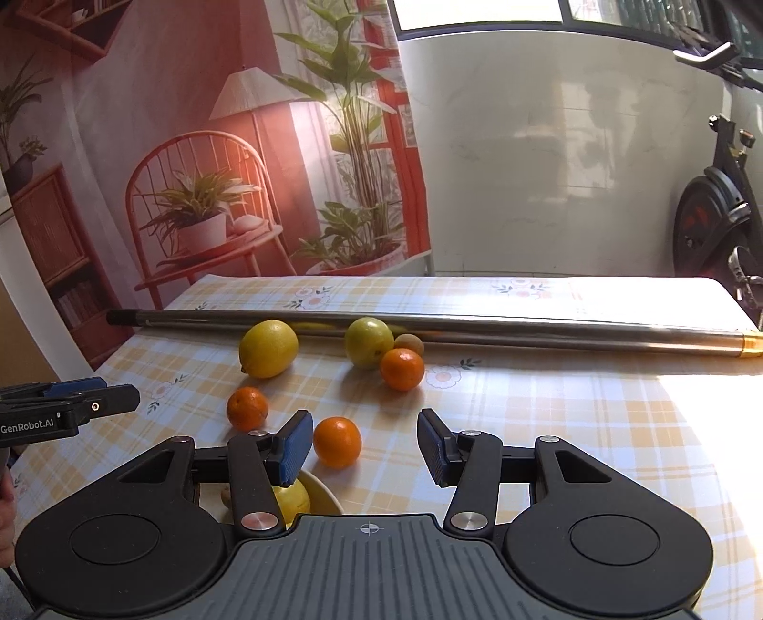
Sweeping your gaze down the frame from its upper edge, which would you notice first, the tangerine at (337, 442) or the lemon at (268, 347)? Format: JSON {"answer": "the lemon"}
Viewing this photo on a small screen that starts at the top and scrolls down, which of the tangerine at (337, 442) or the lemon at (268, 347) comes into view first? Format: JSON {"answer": "the lemon"}
